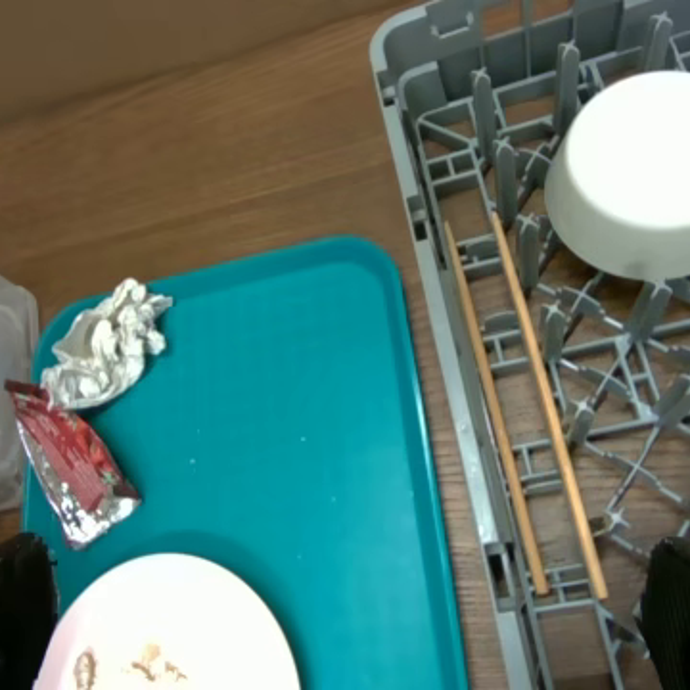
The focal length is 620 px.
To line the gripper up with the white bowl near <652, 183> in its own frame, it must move 0.5 inches up.
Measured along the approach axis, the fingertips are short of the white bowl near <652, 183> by 10.2 inches.
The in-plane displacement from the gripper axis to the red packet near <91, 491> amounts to 7.0 inches left and 7.9 inches down.
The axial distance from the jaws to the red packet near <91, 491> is 10.7 inches.
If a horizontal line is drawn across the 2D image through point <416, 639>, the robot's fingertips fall above it.
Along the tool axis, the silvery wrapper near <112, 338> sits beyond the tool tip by 13.8 inches.
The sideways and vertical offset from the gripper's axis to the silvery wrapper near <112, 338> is 7.0 inches left and 4.7 inches down.
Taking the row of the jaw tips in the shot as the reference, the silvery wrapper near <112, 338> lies above it.
